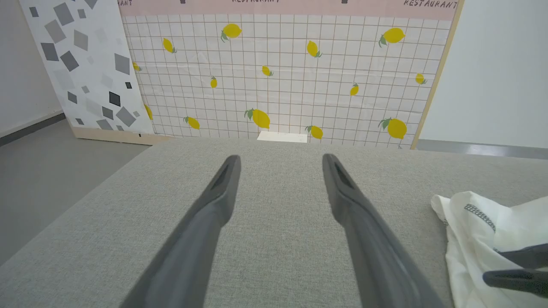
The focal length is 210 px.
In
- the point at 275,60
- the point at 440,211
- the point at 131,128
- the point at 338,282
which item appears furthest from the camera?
the point at 131,128

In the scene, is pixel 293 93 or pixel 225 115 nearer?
pixel 293 93

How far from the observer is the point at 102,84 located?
1.01 metres

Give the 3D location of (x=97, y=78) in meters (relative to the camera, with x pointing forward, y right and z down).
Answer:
(0.998, -0.856, -0.325)

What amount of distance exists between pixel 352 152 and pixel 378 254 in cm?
35.9

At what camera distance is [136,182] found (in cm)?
33.8

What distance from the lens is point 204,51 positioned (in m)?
0.86

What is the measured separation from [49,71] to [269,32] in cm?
115.5

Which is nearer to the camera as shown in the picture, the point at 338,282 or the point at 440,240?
the point at 338,282

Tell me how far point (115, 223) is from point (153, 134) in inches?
38.31

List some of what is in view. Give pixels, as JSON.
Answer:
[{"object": "garment", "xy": [466, 239]}]

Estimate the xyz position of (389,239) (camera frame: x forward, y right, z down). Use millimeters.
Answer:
(70, 40, 33)

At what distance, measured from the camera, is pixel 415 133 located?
887 millimetres

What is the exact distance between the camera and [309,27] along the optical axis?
764 millimetres

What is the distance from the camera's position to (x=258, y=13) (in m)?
0.77

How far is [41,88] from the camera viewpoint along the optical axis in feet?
4.39

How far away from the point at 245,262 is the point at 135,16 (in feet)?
3.41

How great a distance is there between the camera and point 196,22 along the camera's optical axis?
0.81m
